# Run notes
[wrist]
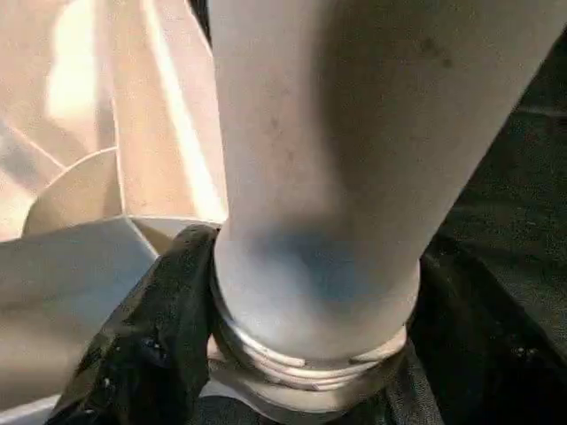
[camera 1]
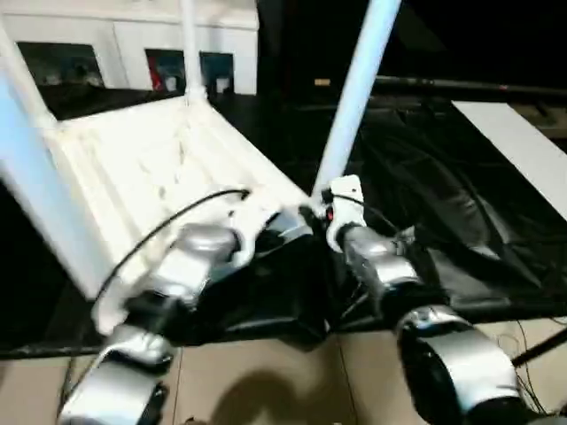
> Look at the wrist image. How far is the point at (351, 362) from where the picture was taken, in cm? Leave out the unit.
8.5
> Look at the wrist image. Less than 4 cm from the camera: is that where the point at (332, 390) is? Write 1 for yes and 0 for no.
0
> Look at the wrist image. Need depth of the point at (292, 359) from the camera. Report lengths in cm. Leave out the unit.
8.5
